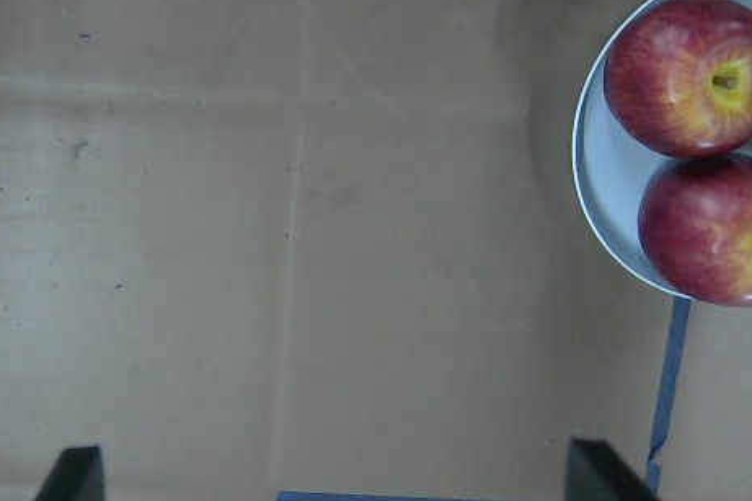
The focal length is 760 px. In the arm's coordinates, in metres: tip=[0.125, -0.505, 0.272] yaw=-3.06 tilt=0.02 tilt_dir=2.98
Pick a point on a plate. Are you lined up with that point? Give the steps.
Plate: at (614, 167)
Spot straight below the gripper: (288, 240)
Offset right in the image ≈ 0.179 m
Offset up in the image ≈ 0.039 m
Image right, in the arm's axes = (cos(yaw), sin(yaw)) = (cos(-3.06), sin(-3.06)) = (-0.997, -0.082)
Image up, in the arm's axes = (-sin(yaw), cos(yaw)) = (0.082, -0.997)
Move = offset right · image right + offset up · image up = 0.179 · (-0.997, -0.082) + 0.039 · (0.082, -0.997) = (-0.175, -0.054) m
Goal = tip + move = (0.125, -0.505) + (-0.175, -0.054) = (-0.050, -0.559) m
Distance to move = √((-0.175)² + (-0.054)²) = 0.183 m
Lined up (within 0.02 m)? 0.183 ≥ 0.02, so no
